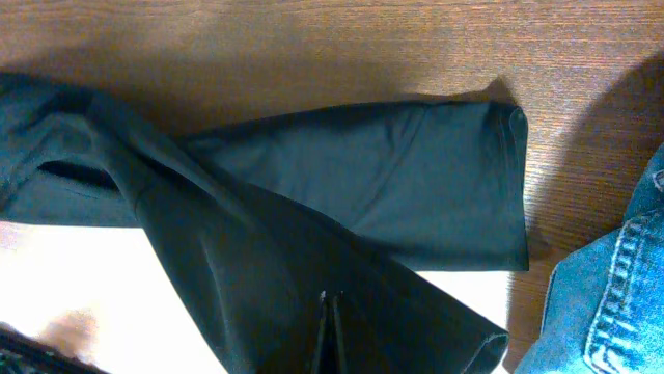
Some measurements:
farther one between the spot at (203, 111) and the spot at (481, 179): the spot at (203, 111)
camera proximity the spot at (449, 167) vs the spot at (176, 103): the spot at (449, 167)
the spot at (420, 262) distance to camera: 275 millimeters
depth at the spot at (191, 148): 312 millimeters
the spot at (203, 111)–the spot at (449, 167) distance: 222 millimeters
